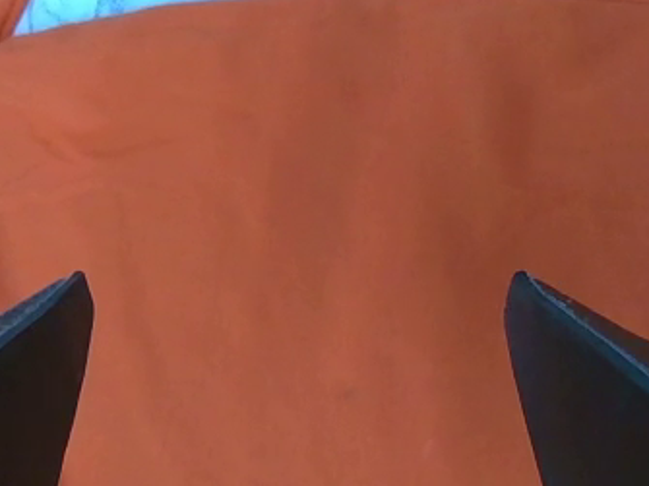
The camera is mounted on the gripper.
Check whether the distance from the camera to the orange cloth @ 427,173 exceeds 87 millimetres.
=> Yes.
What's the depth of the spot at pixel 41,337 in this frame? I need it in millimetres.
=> About 122 millimetres.
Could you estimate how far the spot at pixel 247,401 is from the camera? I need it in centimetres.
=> About 24 centimetres.
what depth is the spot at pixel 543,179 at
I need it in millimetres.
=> About 204 millimetres.
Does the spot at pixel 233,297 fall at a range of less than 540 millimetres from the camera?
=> Yes.
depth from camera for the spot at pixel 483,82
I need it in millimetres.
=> About 212 millimetres.
